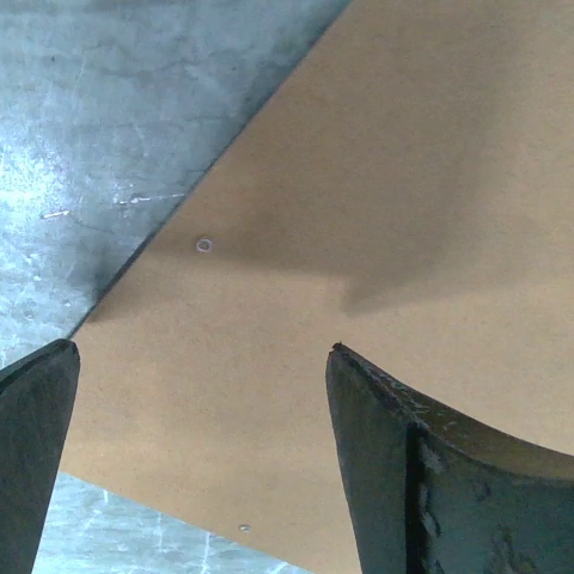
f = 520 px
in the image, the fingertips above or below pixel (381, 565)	Above.
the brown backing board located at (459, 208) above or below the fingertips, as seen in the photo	Above.
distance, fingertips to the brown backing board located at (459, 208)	8.4 cm.
